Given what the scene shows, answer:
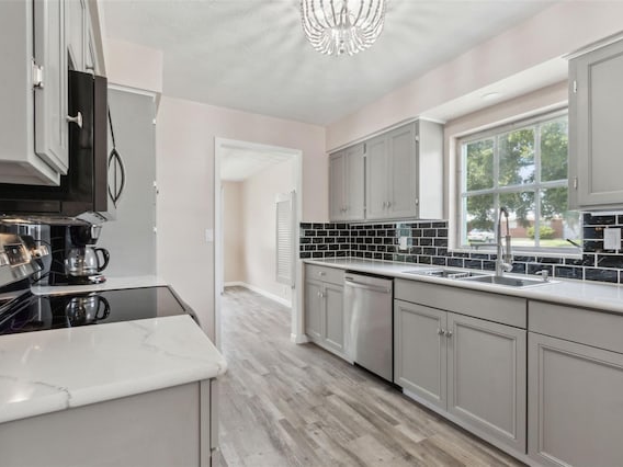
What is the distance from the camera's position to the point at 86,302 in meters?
1.48

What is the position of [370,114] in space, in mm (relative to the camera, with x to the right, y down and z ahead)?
(579, -1170, 3312)

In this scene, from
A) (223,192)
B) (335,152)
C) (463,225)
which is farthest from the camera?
(223,192)

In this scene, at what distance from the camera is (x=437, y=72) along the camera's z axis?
2.57m

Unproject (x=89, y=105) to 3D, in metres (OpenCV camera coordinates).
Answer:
(-0.63, -0.36, 0.96)

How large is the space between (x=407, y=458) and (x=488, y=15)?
8.33 ft

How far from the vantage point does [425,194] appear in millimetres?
2880

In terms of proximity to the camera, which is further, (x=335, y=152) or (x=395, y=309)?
(x=335, y=152)

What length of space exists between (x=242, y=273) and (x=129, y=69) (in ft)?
18.9

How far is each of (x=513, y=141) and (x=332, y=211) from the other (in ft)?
6.41

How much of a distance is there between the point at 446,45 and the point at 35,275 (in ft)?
9.12

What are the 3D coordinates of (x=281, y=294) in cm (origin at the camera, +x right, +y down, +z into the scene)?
(-52, 106, 589)

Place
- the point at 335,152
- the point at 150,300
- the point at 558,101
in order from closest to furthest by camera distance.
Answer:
the point at 150,300, the point at 558,101, the point at 335,152

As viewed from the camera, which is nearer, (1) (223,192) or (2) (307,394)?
(2) (307,394)

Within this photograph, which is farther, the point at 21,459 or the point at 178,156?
the point at 178,156

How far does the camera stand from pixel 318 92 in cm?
304

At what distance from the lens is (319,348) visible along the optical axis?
3.61 m

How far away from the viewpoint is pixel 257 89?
2970mm

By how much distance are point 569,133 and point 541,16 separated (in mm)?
703

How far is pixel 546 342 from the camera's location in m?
1.63

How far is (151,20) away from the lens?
204 cm

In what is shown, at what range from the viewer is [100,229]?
7.00ft

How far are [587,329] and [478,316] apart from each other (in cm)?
53
